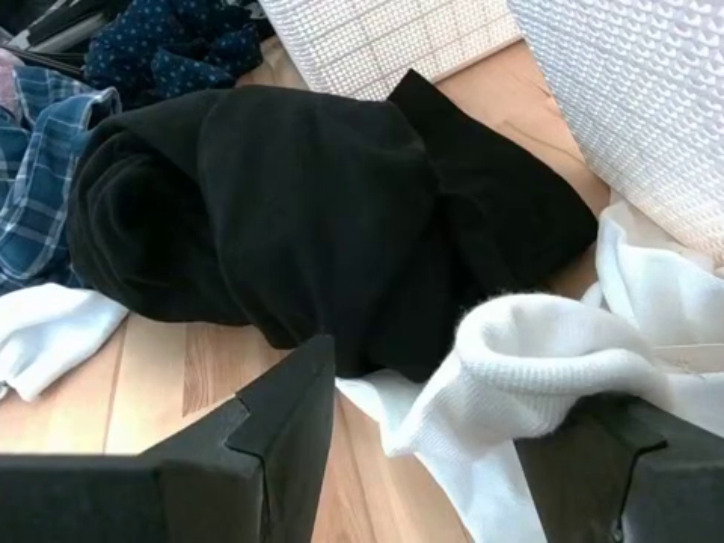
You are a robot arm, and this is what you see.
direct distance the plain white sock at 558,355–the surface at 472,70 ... 34.5 cm
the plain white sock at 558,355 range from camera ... 7.5 cm
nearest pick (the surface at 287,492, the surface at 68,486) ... The surface at 68,486
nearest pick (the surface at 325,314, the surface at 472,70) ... The surface at 325,314
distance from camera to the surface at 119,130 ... 25.5 cm
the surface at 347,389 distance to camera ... 19.2 cm
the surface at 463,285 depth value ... 19.5 cm
